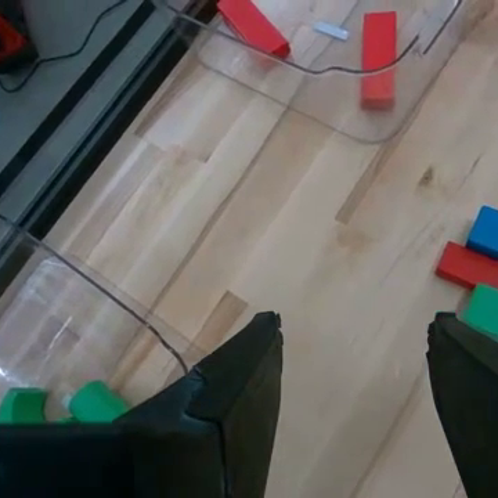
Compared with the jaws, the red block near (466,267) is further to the right in the image.
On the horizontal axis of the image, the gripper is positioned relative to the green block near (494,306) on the left.
